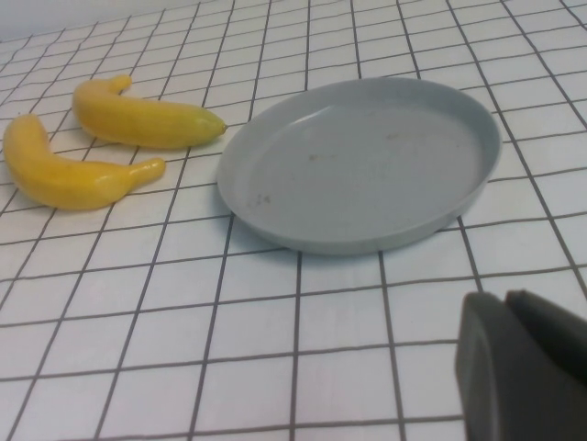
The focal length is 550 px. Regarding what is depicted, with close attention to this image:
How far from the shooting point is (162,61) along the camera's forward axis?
1.997 ft

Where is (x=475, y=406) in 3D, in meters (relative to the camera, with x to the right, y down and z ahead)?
(0.025, 0.024, 0.077)

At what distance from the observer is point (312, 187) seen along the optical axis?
0.382 meters

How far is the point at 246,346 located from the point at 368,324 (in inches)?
2.57

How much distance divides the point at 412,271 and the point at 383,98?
0.596 feet

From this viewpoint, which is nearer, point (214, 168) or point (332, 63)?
point (214, 168)

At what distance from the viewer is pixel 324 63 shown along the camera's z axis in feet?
1.722

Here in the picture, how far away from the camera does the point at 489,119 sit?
1.220 feet

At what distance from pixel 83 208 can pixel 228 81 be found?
202 millimetres

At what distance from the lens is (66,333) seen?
13.00 inches

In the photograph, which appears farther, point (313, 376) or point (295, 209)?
point (295, 209)

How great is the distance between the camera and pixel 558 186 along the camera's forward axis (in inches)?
13.34

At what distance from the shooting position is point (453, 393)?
252mm

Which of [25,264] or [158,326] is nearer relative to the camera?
[158,326]

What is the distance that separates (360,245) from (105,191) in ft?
0.656

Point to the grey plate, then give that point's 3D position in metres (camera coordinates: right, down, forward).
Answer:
(366, 166), at (0.052, -0.046, 0.387)

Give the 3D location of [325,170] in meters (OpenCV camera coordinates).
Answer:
(0.024, -0.044, 0.394)

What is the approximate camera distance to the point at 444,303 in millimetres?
291
